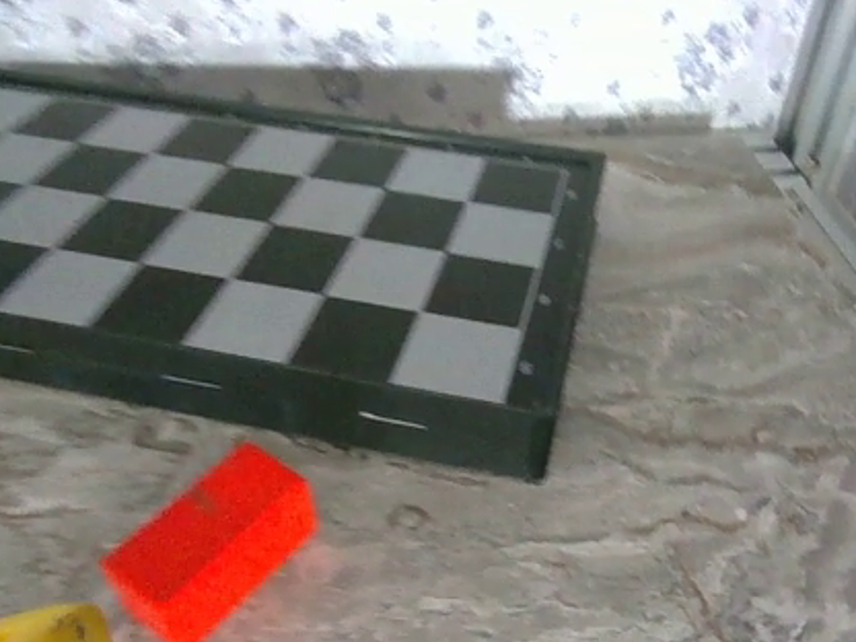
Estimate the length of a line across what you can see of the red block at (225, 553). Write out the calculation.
Real size ≈ 3.8 cm
Edge pixels: (175, 502), (255, 585)
Apparent size = sqrt((255 - 175)^2 + (585 - 502)^2) = 115 px
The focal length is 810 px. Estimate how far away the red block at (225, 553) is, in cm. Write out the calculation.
Distance from the camera = focal length * real size / apparent size = 810 * 3.8 / 115 = 26.8 cm
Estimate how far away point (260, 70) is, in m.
0.484
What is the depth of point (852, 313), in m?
0.392
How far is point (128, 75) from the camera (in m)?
0.471
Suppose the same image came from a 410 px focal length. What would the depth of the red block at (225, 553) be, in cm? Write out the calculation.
Distance from the camera = focal length * real size / apparent size = 410 * 3.8 / 115 = 13.5 cm
